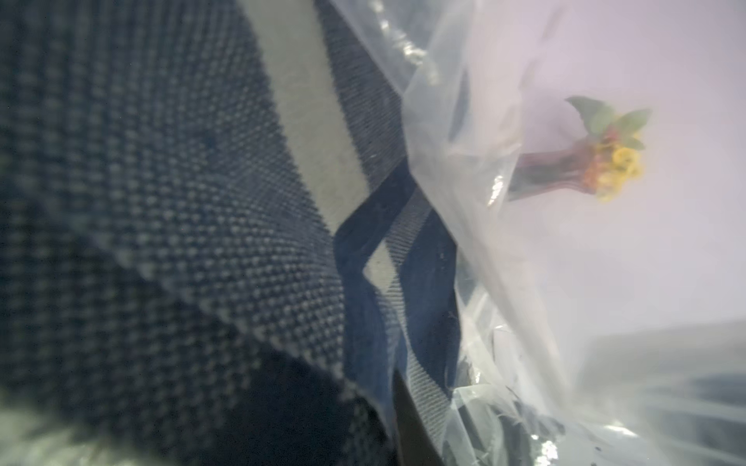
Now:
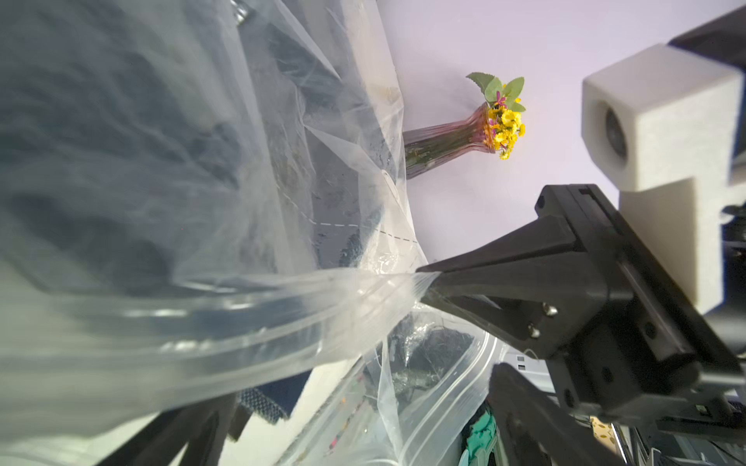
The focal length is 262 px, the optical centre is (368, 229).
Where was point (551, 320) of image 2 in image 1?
out of view
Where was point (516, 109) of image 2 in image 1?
[633, 147]
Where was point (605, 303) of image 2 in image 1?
out of view
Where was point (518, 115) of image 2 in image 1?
[635, 154]
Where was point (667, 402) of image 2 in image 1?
out of view
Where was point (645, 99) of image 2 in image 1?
moved
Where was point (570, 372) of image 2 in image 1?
out of view
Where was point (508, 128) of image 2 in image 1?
[620, 169]
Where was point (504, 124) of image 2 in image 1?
[616, 164]
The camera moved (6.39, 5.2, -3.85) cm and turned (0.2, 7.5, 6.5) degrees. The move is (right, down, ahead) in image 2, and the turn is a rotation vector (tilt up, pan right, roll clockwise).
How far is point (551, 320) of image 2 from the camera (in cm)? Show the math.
Same point in image 1: out of view, so can't triangulate
Depth by eye ≈ 13.2 cm
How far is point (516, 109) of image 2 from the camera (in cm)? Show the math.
Same point in image 1: (633, 147)
Lens distortion: small, but non-square pixels can throw off triangulation
Depth by eye ≈ 52.4 cm
